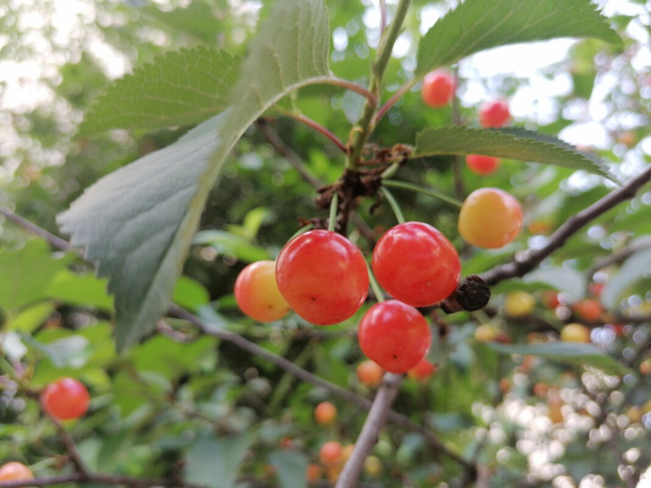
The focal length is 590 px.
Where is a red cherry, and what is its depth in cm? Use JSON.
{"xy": [322, 276], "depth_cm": 10.9}
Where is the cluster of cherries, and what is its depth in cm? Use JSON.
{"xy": [394, 268], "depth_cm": 11.8}
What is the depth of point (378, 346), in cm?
13.1
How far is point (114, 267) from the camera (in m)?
0.091
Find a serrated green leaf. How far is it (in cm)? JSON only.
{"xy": [507, 147], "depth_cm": 11.6}
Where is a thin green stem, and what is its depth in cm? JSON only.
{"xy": [422, 190], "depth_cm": 14.8}
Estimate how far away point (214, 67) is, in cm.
11.4
